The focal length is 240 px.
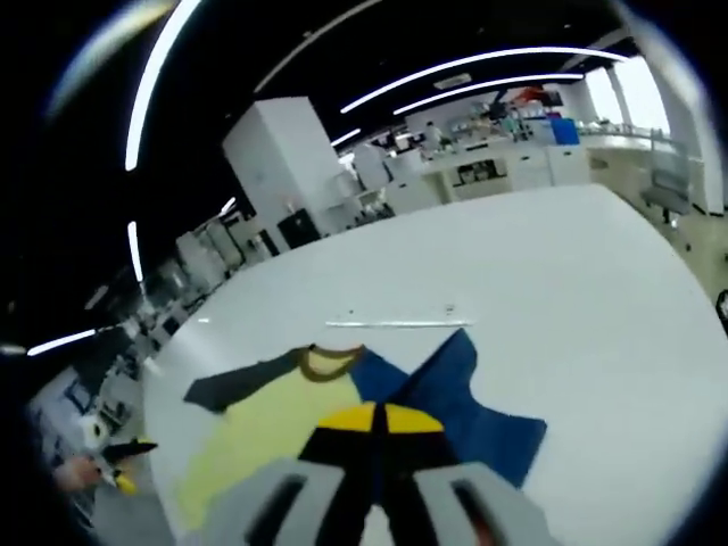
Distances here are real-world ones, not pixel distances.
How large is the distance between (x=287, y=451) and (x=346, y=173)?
8.792 ft

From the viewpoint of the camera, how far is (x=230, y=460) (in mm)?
254

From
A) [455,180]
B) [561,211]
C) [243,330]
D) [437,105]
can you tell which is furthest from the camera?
[437,105]

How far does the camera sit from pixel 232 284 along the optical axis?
143.4cm

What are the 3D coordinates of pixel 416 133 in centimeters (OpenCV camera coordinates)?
(114.7, -448.6, 555.9)

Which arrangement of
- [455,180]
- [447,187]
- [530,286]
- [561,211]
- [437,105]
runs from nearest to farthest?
[530,286], [561,211], [447,187], [455,180], [437,105]

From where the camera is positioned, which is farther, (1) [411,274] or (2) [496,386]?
(1) [411,274]

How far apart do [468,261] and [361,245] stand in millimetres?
457

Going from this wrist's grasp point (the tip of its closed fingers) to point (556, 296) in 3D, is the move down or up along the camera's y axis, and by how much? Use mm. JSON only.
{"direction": "up", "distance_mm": 50}

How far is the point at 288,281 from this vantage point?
0.856 m

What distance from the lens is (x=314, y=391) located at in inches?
12.96

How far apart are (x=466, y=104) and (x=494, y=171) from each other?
9.111 feet

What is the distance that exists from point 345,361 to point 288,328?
0.252 m

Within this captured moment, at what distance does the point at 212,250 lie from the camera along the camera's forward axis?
4.908m

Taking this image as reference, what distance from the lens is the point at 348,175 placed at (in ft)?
8.034

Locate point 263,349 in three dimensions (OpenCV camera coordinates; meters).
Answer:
(-0.266, 0.135, 0.508)

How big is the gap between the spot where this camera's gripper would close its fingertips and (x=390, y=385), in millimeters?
168

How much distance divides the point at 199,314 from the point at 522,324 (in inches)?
66.24

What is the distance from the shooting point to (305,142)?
2.581 m

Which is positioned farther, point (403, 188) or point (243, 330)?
point (403, 188)

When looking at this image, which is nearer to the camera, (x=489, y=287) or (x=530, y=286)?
(x=530, y=286)

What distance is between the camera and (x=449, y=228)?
62.7 centimetres

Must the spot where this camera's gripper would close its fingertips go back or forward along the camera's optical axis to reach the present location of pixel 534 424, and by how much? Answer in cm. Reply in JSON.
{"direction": "forward", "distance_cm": 3.5}

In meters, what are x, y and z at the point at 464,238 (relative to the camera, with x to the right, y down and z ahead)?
(0.215, -0.132, 0.540)

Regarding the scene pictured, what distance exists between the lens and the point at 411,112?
5172mm

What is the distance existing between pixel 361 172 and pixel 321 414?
2419mm

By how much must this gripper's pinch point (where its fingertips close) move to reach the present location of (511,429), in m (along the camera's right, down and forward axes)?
(0.117, 0.074, 0.044)
